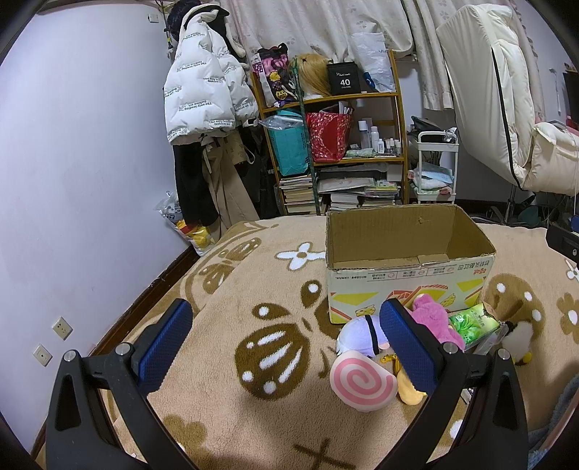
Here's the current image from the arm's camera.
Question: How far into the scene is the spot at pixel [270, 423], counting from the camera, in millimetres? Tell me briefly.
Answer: The depth of the spot at pixel [270, 423] is 197 mm.

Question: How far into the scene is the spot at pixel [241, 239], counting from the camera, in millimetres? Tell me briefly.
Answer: The depth of the spot at pixel [241, 239] is 604 mm.

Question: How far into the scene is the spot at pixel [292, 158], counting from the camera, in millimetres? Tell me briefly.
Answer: The depth of the spot at pixel [292, 158] is 1050 mm.

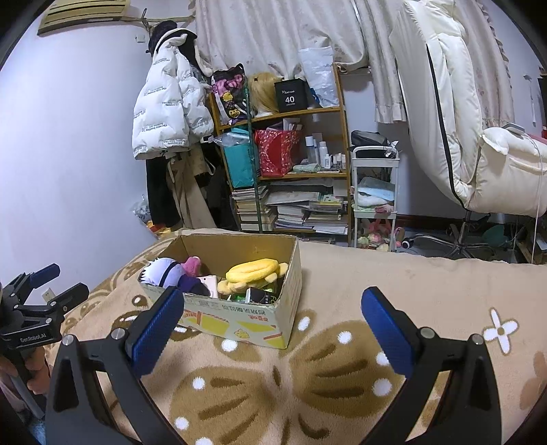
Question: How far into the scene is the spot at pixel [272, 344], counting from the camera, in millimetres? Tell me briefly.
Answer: The depth of the spot at pixel [272, 344] is 273 mm.

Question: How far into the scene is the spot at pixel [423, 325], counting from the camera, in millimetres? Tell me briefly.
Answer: The depth of the spot at pixel [423, 325] is 243 mm.

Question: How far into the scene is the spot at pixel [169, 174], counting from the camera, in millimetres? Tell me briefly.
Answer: The depth of the spot at pixel [169, 174] is 1103 mm.

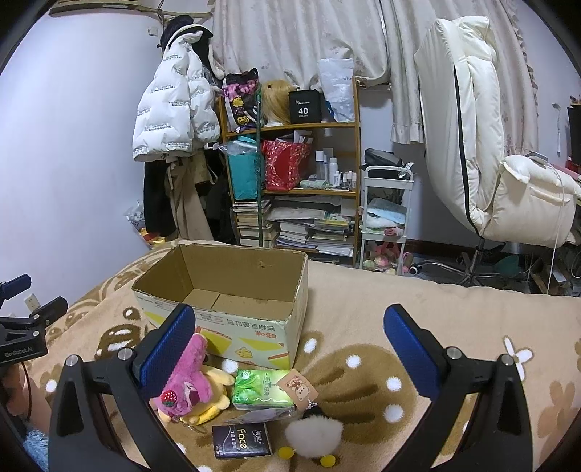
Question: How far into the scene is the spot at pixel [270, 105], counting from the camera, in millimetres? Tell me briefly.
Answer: The depth of the spot at pixel [270, 105] is 956 mm.

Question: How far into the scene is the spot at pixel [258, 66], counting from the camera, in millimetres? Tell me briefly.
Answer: The depth of the spot at pixel [258, 66] is 981 mm.

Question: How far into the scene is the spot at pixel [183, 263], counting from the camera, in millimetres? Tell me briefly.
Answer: The depth of the spot at pixel [183, 263] is 400 mm.

